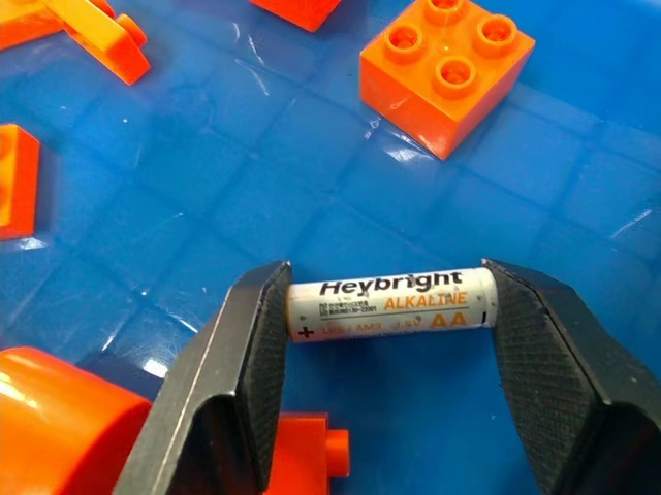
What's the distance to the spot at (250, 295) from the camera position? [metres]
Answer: Approximately 0.078 m.
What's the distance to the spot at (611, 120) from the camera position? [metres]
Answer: Approximately 0.119 m.
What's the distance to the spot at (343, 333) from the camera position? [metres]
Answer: Approximately 0.094 m.
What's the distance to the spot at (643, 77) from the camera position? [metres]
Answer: Approximately 0.122 m.
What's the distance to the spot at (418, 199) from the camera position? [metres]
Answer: Approximately 0.116 m.
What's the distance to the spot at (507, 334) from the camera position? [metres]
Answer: Approximately 0.085 m.
